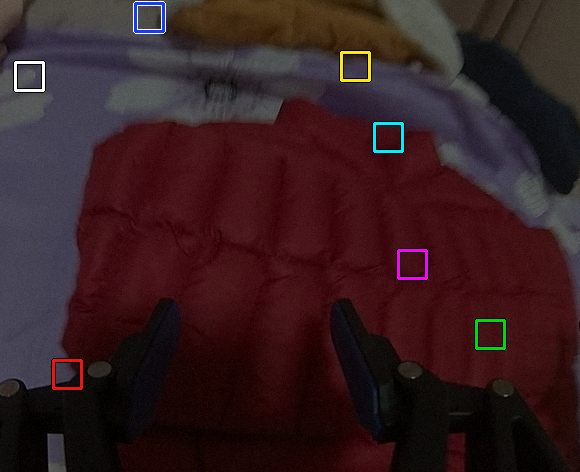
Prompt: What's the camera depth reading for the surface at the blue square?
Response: 12.7 inches

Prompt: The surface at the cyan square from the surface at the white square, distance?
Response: 18.1 inches

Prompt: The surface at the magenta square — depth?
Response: 9.4 inches

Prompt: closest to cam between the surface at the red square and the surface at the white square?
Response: the surface at the red square

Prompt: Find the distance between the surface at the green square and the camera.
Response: 9.0 inches

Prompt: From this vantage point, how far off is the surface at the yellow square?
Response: 14.4 inches

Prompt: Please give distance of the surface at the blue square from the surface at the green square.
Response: 19.9 inches

